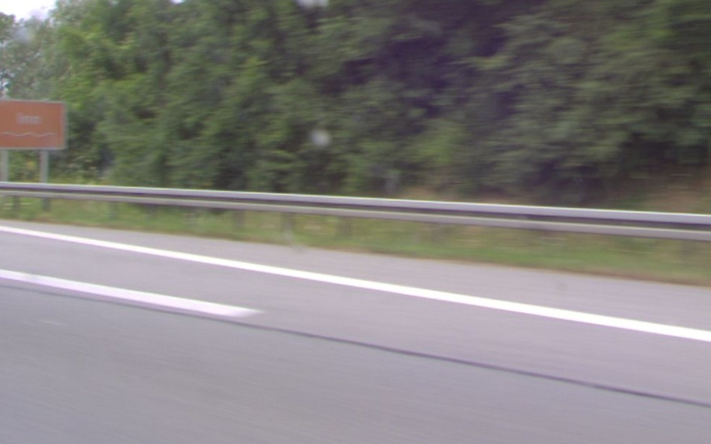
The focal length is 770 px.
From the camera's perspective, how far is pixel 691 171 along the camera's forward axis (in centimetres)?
1331

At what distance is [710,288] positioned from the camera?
26.7ft

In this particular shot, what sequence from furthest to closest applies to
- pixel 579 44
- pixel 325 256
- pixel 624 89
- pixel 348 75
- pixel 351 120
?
pixel 348 75, pixel 351 120, pixel 579 44, pixel 624 89, pixel 325 256

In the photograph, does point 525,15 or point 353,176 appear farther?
point 353,176

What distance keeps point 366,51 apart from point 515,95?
367 cm

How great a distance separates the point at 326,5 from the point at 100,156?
12840 millimetres

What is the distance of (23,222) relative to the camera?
1848 cm

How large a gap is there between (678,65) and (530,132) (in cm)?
282

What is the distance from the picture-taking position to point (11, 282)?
10183 mm

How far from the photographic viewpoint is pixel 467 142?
15.5 meters

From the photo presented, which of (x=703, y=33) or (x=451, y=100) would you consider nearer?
(x=703, y=33)

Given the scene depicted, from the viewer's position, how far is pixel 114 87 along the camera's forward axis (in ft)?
82.2

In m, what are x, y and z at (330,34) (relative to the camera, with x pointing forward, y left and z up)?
(17.63, 0.54, 4.13)

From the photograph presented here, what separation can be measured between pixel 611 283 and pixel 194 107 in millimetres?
14444

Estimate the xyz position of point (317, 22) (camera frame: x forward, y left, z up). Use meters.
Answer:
(20.33, 0.98, 5.05)

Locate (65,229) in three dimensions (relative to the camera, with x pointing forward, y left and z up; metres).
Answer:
(16.73, 5.65, -0.08)

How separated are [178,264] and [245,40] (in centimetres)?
947

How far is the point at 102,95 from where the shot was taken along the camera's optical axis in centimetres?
2547

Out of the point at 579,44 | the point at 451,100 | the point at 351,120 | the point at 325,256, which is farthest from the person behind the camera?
the point at 351,120

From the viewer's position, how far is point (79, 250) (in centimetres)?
1316

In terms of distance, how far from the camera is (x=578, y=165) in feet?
41.9

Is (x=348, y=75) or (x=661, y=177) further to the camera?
(x=348, y=75)

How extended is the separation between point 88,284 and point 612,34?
9564 mm
